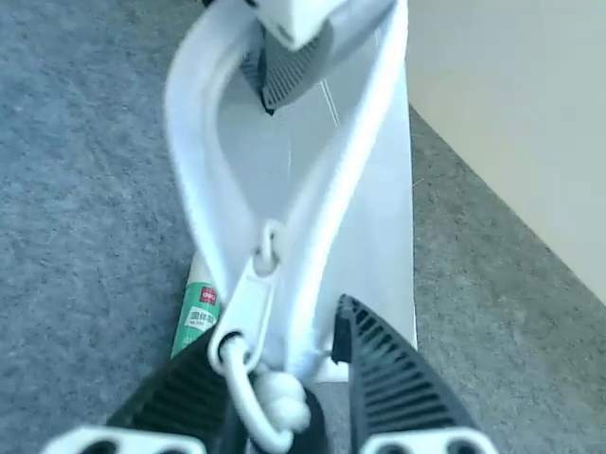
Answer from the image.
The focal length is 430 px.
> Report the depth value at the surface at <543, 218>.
about 38.1 centimetres
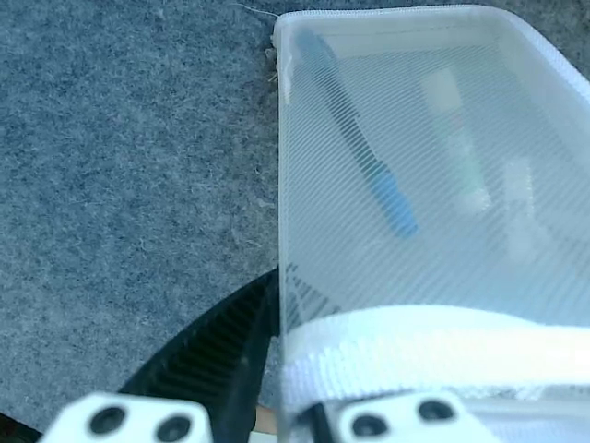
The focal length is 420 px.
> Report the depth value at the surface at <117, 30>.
about 26.3 centimetres
